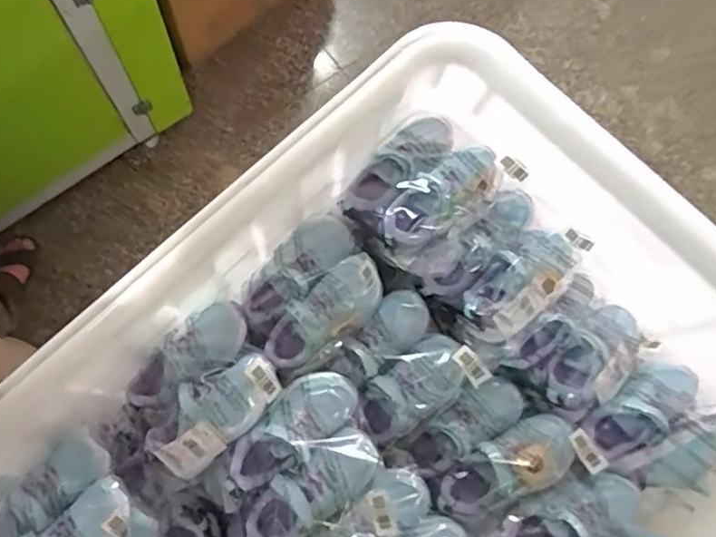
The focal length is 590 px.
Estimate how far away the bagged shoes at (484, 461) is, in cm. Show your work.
Edge pixels: (440, 512), (555, 414)
Physical size: about 19.4 cm
Size in the image = sqrt((555 - 440)^2 + (512 - 414)^2) = 151 px
Depth = focal length * physical size / size in the image = 590 * 19.4 / 151 = 75.8 cm
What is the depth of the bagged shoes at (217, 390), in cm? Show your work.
Edge pixels: (149, 455), (260, 353)
Physical size: about 19.5 cm
Size in the image = sqrt((260 - 149)^2 + (455 - 353)^2) = 151 px
Depth = focal length * physical size / size in the image = 590 * 19.5 / 151 = 76.2 cm
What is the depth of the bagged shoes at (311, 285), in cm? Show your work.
Edge pixels: (251, 340), (359, 244)
Physical size: about 19.5 cm
Size in the image = sqrt((359 - 251)^2 + (340 - 244)^2) = 144 px
Depth = focal length * physical size / size in the image = 590 * 19.5 / 144 = 79.9 cm
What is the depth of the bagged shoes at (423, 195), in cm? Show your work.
Edge pixels: (475, 144), (383, 264)
Physical size: about 20.5 cm
Size in the image = sqrt((475 - 383)^2 + (264 - 144)^2) = 151 px
Depth = focal length * physical size / size in the image = 590 * 20.5 / 151 = 80.1 cm
